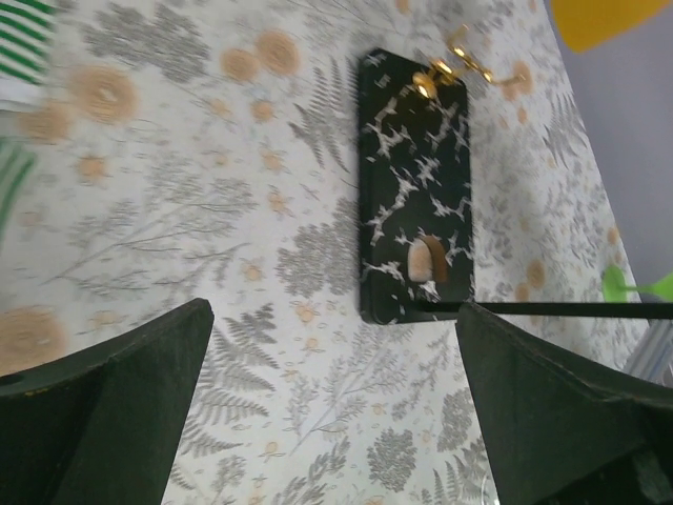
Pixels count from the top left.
Along the gripper's pointing direction, how far is the fingertip plane from the striped cloth at pixel column 26, row 20, in mm? A rough figure will do. 188
what's the side-to-side gap from the fingers to the striped cloth at pixel column 26, row 20
Measure in mm. A rough figure will do. left by 186
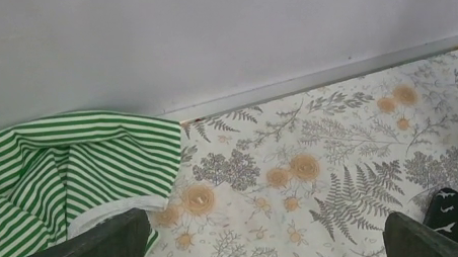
Along the gripper's pointing direction, how far is the fingertip plane from the green striped cloth at pixel column 32, row 184, in mm? A rough figure will do. 190
what's the side-to-side gap from the fingers to the green striped cloth at pixel column 32, row 184
Measure in mm. A rough figure will do. left by 265
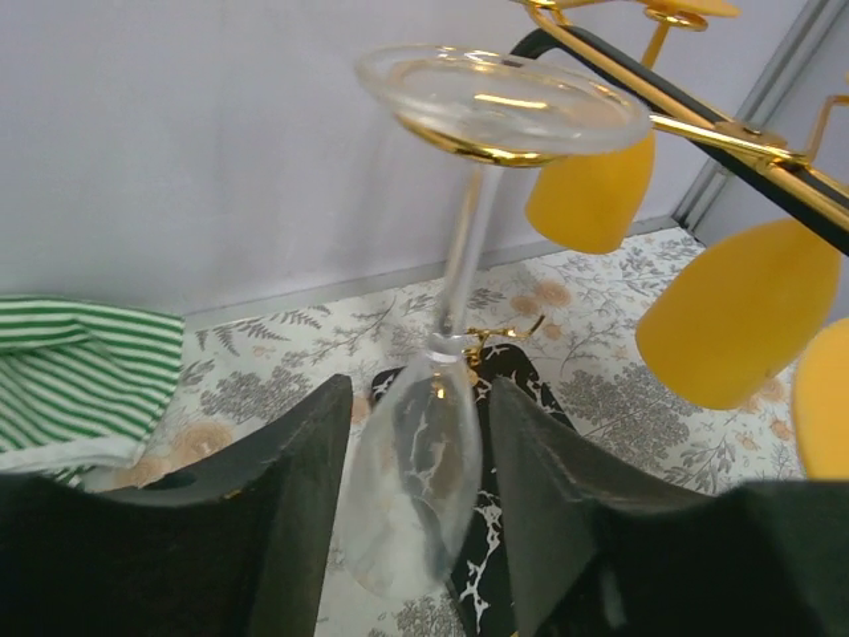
Along the gripper's pointing direction, how far is the fingertip plane from the green striped cloth at pixel column 89, row 372, in mm? A rough figure will do. 126
what's the side-to-side gap from the fingers to the green striped cloth at pixel column 89, row 372
Measure in mm. A rough figure will do. left by 236
